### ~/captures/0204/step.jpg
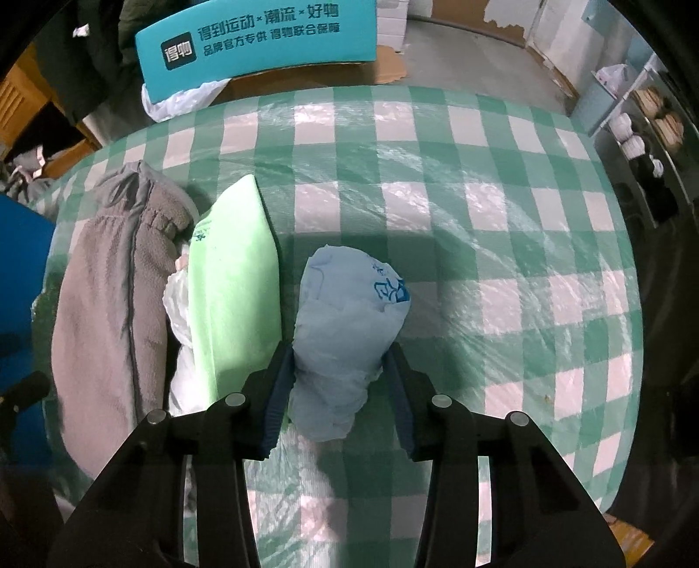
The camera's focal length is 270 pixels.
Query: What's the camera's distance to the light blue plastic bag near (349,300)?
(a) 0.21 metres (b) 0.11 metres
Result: b
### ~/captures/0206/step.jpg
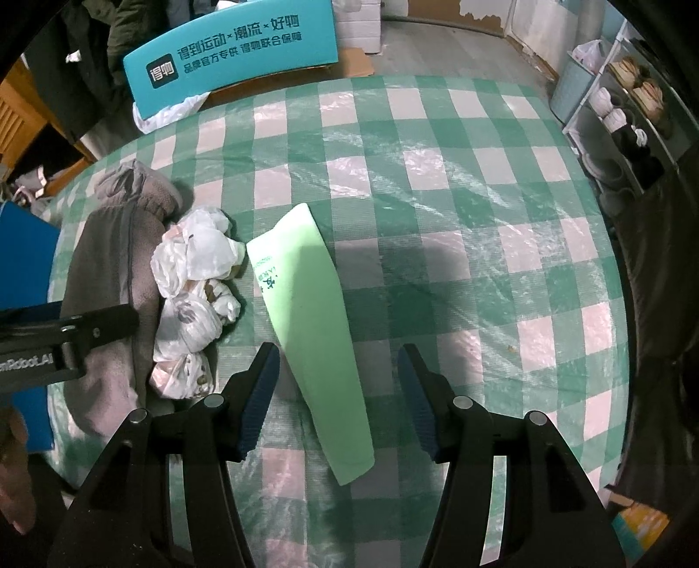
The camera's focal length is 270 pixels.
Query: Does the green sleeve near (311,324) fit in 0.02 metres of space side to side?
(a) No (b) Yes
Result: a
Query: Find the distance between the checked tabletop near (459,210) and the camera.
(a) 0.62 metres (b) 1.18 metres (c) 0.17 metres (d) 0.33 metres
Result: c
